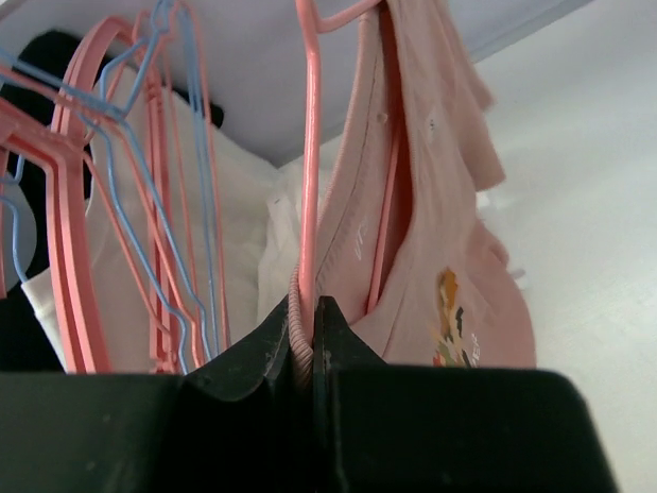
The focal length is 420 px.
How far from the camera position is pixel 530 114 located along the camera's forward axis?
1.905ft

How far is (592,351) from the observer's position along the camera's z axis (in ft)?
1.527

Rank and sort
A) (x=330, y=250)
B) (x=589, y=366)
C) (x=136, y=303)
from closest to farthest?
1. (x=330, y=250)
2. (x=136, y=303)
3. (x=589, y=366)

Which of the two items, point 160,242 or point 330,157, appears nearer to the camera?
point 160,242

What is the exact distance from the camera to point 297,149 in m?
0.701

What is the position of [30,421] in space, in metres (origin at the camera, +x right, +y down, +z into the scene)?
(-0.023, 0.014, 0.031)

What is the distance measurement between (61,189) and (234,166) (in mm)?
277

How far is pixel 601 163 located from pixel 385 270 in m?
0.478

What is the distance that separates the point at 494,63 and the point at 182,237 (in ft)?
1.732

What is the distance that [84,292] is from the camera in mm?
255

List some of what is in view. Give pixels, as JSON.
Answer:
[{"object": "hanger", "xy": [309, 153]}]

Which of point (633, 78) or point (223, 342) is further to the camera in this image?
point (633, 78)

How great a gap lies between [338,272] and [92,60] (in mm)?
310

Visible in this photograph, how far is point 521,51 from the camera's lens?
2.026 ft

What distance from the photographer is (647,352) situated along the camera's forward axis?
448mm

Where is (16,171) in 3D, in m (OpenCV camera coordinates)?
(-0.225, -0.054, 0.293)

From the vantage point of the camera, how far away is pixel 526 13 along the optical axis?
620 mm

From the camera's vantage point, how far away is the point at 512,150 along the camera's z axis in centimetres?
57.1
